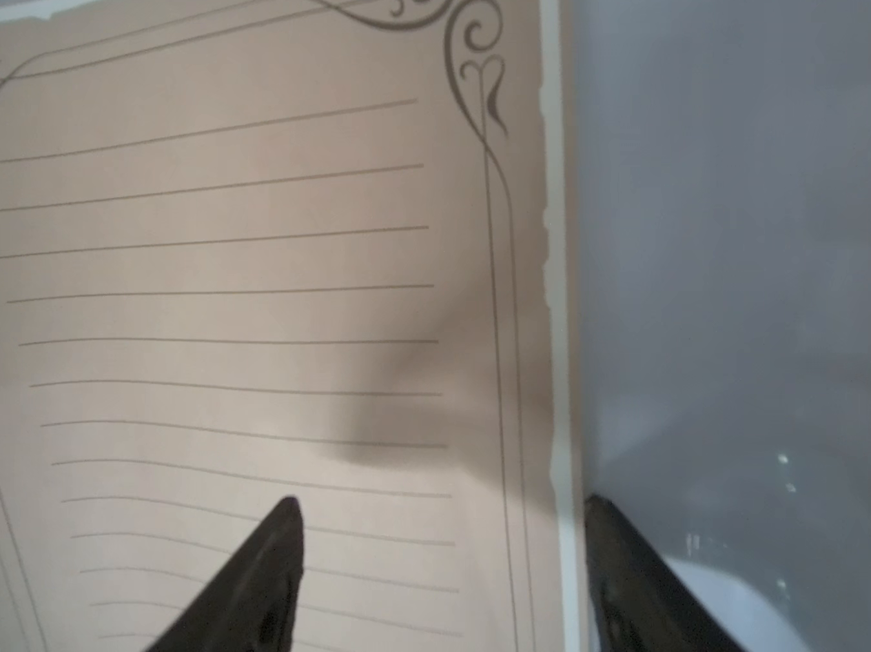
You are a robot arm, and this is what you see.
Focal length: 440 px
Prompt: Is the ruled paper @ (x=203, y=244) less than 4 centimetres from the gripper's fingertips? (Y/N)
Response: N

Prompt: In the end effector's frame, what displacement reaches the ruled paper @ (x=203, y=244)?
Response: left by 5.8 centimetres, up by 4.6 centimetres, forward by 3.2 centimetres

